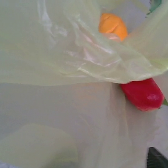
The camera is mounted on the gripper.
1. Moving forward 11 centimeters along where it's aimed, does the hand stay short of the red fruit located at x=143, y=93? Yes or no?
Yes
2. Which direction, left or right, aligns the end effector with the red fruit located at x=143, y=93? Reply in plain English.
Going by the photo, right.
